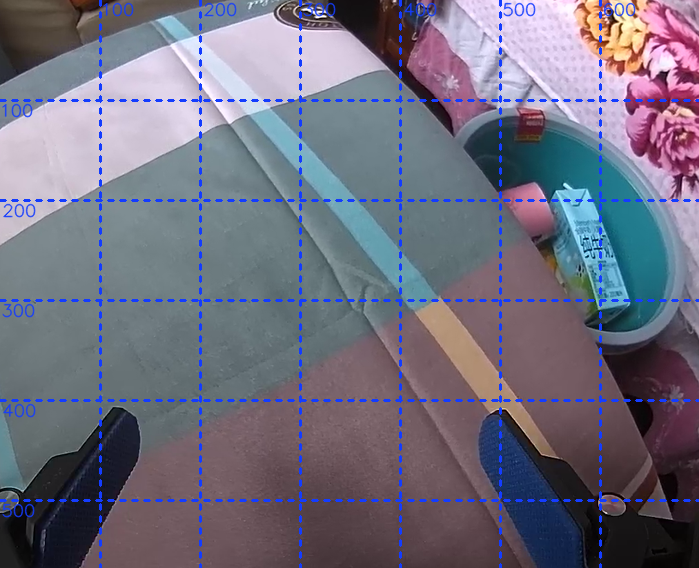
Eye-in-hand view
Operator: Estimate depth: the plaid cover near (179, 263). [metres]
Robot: 0.192 metres
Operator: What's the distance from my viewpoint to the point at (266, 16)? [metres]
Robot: 0.314 metres
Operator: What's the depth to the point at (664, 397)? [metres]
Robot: 0.477 metres
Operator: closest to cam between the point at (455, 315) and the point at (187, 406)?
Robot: the point at (187, 406)
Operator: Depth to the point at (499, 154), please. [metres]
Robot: 0.383 metres
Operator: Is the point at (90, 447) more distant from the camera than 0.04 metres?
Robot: yes
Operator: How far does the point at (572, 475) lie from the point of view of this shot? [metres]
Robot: 0.079 metres
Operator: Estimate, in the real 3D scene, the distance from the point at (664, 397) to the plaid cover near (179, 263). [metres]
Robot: 0.639 metres
